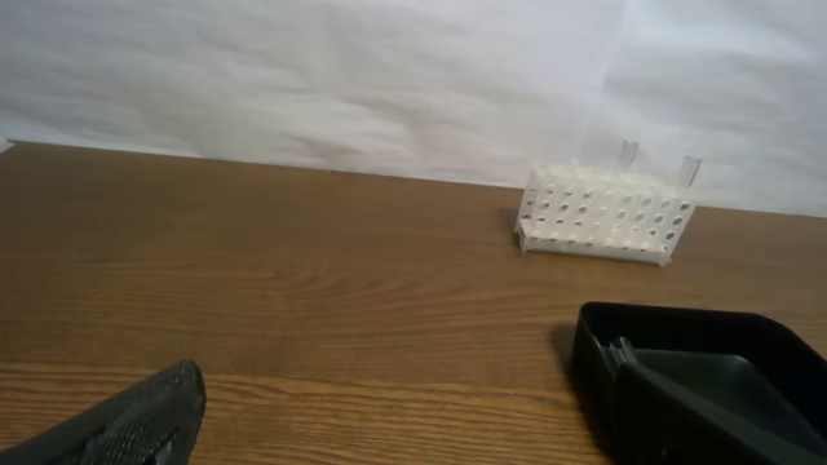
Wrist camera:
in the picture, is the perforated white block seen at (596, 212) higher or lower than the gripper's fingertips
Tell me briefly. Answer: In the picture, the perforated white block seen at (596, 212) appears higher than the gripper's fingertips.
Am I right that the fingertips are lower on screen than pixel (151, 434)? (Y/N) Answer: N.
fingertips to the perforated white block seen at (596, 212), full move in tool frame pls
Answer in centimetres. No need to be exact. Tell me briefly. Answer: Move 20 cm right, 11 cm down and 36 cm forward.
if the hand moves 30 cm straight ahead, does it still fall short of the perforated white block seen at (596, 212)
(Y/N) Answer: Y.
